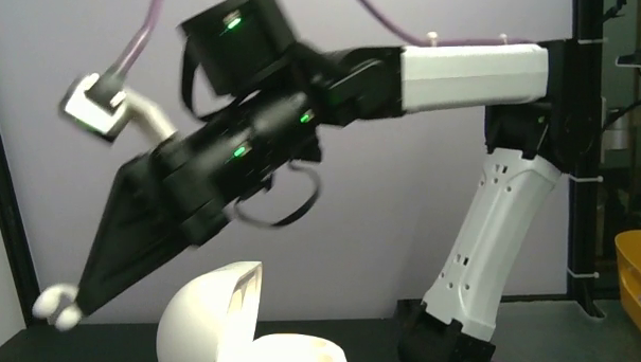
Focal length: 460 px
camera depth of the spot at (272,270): 831 mm
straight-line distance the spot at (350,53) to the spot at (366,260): 531 mm
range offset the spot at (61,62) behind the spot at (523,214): 299 mm
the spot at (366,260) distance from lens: 817 mm
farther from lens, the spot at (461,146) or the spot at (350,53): the spot at (461,146)
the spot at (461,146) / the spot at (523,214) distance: 299 mm
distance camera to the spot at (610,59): 683 mm
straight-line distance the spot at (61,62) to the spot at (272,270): 524 mm
